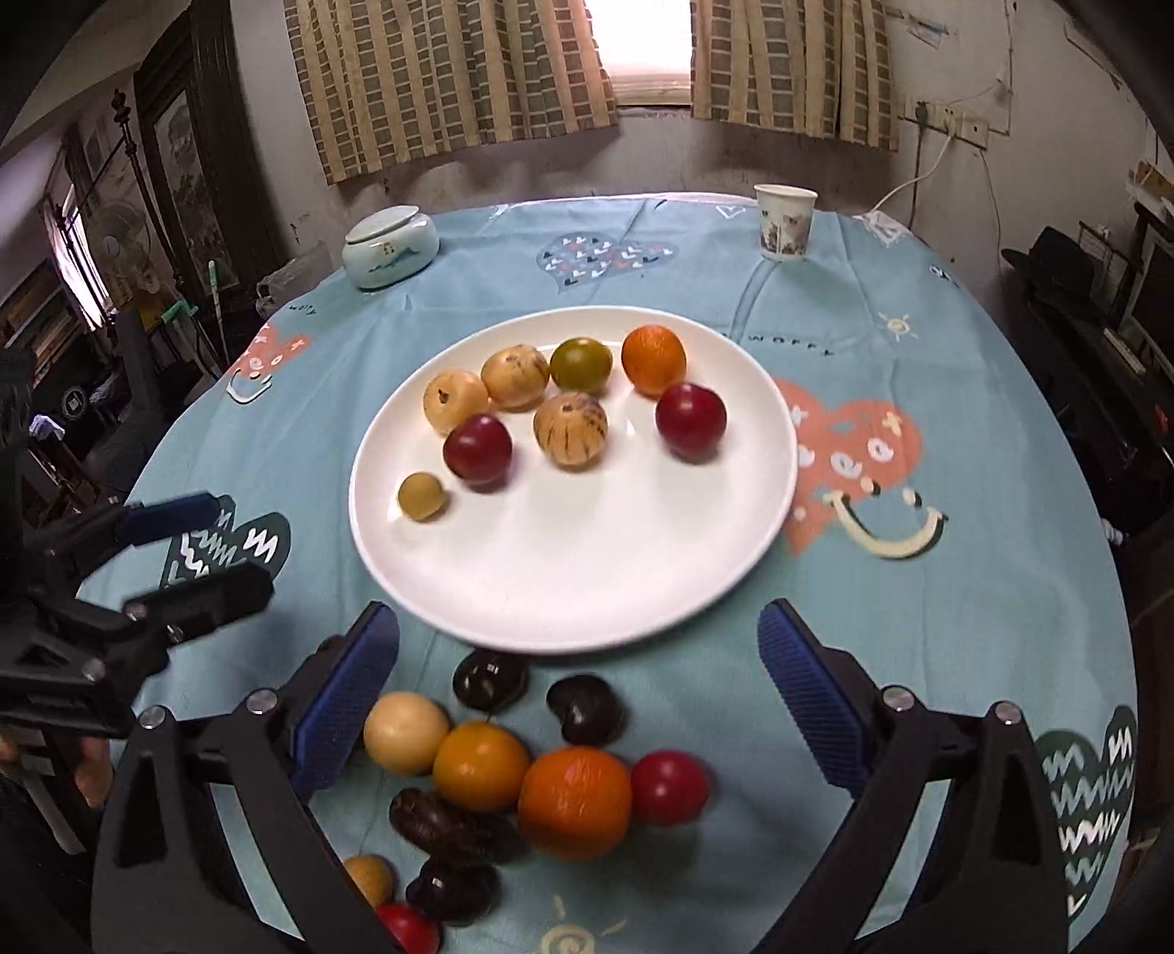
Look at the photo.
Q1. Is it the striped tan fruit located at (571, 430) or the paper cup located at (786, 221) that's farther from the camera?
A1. The paper cup

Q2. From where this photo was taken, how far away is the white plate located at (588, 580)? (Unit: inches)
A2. 8.4 inches

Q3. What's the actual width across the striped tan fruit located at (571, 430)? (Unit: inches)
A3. 1.6 inches

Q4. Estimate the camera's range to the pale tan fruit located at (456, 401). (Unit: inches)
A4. 10.7 inches

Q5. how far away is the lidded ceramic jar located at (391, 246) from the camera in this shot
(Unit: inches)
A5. 18.7 inches

